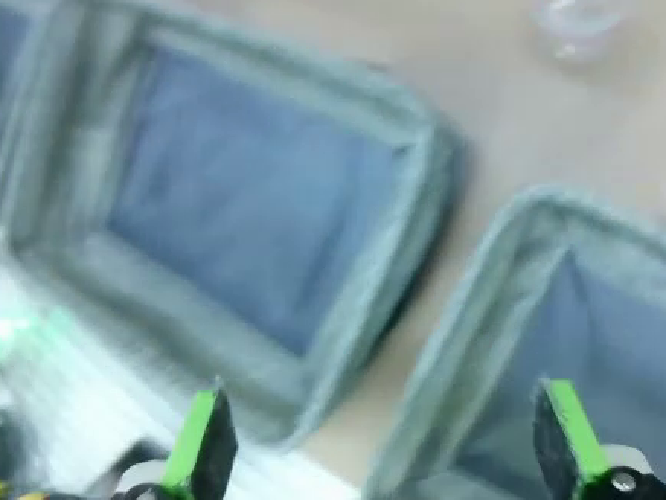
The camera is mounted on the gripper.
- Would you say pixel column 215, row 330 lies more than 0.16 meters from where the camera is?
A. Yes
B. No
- A.
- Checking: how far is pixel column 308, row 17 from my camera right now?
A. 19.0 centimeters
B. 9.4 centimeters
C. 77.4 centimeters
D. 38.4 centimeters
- D.
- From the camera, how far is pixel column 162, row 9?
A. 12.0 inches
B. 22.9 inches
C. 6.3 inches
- A.
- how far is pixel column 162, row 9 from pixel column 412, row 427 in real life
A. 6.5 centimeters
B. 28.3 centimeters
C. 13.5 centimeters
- B.
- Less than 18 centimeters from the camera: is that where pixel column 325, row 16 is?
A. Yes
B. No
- B.
